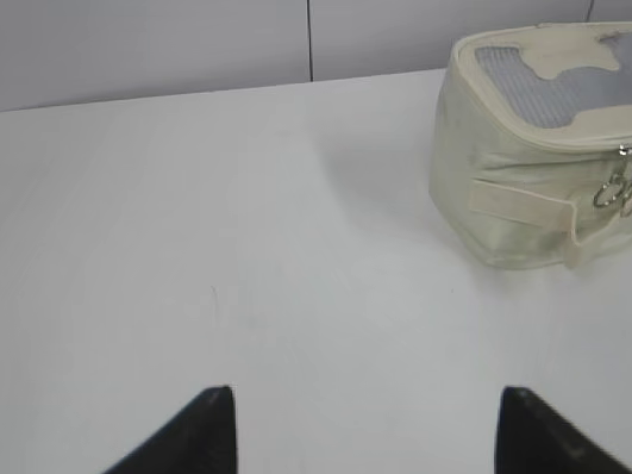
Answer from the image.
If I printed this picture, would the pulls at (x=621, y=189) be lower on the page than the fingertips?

No.

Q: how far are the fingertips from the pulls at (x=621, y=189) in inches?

13.8 inches away.

